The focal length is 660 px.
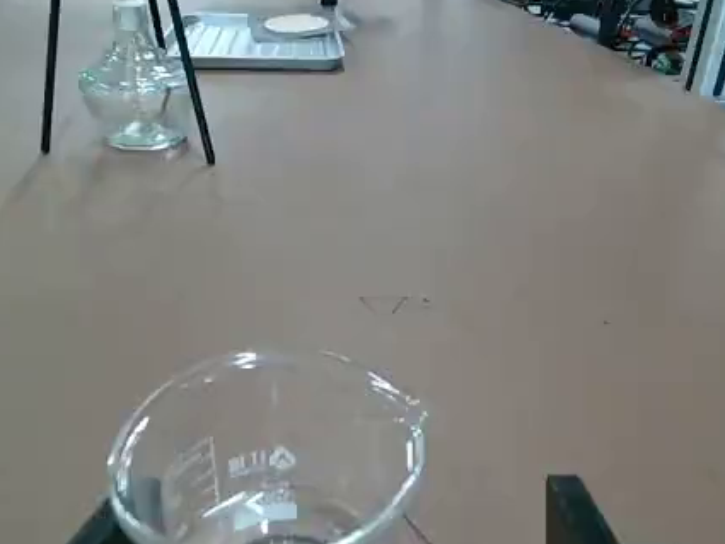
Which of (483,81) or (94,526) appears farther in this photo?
(483,81)

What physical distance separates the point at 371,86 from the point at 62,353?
447mm

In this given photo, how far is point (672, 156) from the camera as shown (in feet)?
1.63

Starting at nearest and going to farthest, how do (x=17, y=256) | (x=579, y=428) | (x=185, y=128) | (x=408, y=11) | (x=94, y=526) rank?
(x=94, y=526), (x=579, y=428), (x=17, y=256), (x=185, y=128), (x=408, y=11)

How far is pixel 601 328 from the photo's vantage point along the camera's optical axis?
292mm

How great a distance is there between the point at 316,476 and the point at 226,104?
46.2 centimetres

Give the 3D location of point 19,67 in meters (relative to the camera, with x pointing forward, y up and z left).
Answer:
(0.651, 0.201, 0.335)

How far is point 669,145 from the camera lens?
517 mm

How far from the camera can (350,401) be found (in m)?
0.16

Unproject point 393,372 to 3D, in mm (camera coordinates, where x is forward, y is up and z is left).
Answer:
(262, -40, -12)

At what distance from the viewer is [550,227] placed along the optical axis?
37.9cm

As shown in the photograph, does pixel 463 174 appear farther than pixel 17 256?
Yes

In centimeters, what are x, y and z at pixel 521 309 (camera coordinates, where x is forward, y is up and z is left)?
(30.4, -1.7, -7.4)

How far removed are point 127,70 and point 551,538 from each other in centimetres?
41.2

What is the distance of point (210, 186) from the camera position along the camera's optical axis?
416 millimetres

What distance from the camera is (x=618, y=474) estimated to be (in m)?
0.22

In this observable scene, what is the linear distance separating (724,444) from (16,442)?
244 millimetres

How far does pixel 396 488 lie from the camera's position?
0.505 ft

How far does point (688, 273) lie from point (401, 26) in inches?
27.37

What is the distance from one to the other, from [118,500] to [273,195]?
0.953ft

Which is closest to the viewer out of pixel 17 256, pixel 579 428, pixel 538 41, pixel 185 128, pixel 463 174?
pixel 579 428

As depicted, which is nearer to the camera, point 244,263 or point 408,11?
point 244,263

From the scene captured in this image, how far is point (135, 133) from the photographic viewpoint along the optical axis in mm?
458
